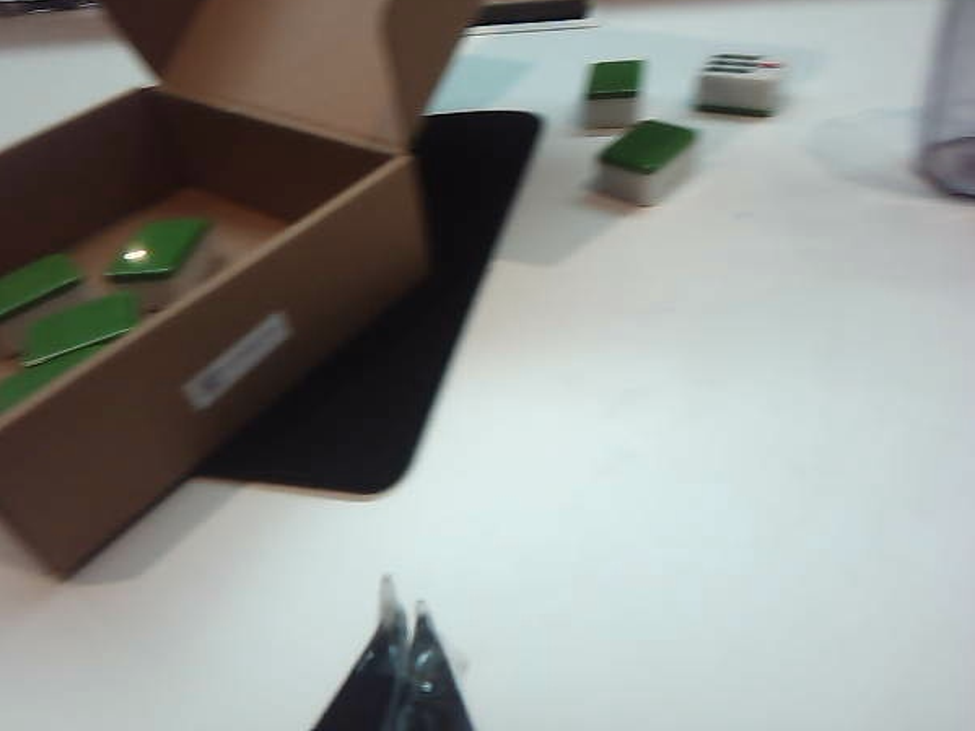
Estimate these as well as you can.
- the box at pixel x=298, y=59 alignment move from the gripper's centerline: 8.5 cm to the left, 0.8 cm up
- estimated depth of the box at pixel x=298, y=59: 36.5 cm
